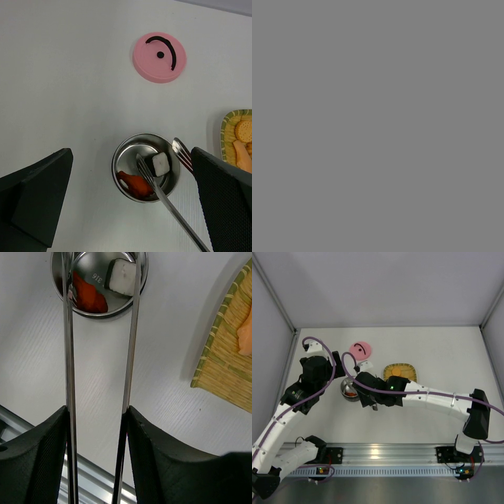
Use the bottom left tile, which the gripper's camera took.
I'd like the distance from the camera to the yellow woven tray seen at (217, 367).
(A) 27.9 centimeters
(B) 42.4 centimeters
A
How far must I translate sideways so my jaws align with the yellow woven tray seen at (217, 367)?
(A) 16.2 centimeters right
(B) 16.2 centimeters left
A
